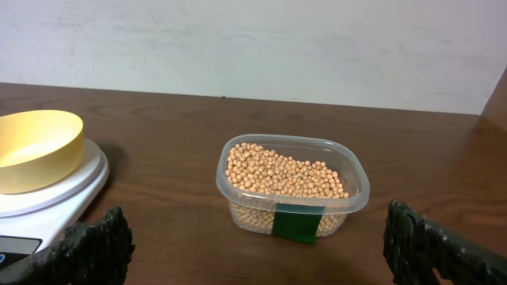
In a straight line, how far is the scale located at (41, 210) from the fingertips?
1) 28 cm 2) 57 cm
Answer:
1
Sideways distance, fingertips to the bowl located at (41, 134)?
1) right 27 cm 2) left 27 cm
Answer:
2
Need depth of the bowl located at (41, 134) from the camera.
1) 137 cm 2) 32 cm 3) 283 cm 4) 67 cm
Answer:
2
